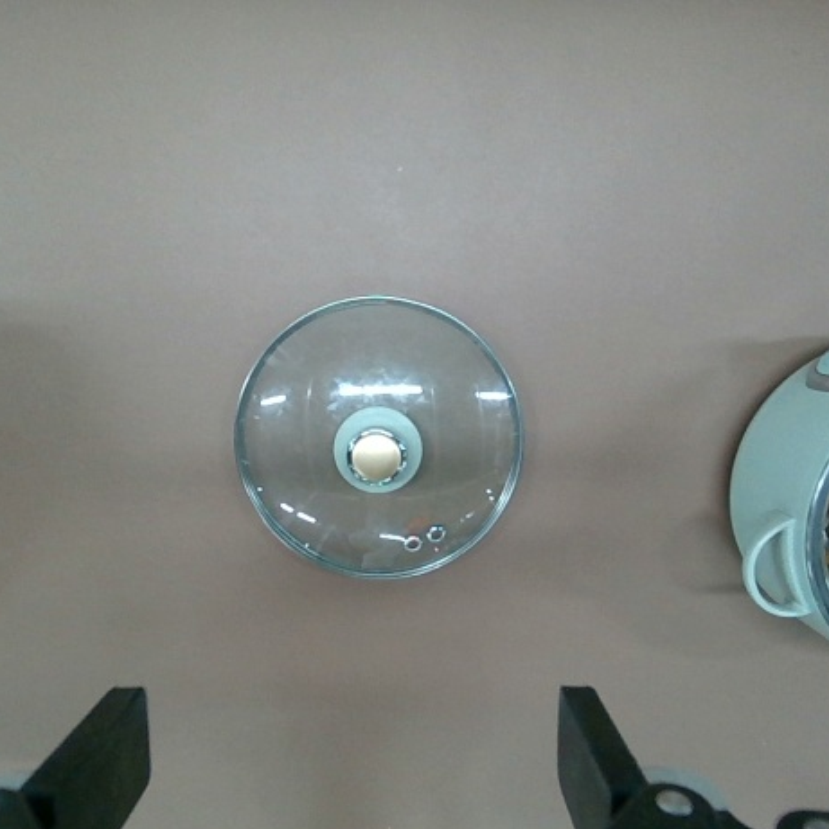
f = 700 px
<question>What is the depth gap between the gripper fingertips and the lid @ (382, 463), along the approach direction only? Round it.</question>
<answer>Approximately 37 centimetres</answer>
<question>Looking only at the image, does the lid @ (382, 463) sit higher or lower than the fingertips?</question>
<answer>Higher</answer>
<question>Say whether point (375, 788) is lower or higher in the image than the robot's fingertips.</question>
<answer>Lower</answer>
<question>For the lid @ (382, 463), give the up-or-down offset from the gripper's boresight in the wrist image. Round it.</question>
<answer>1 centimetre up</answer>
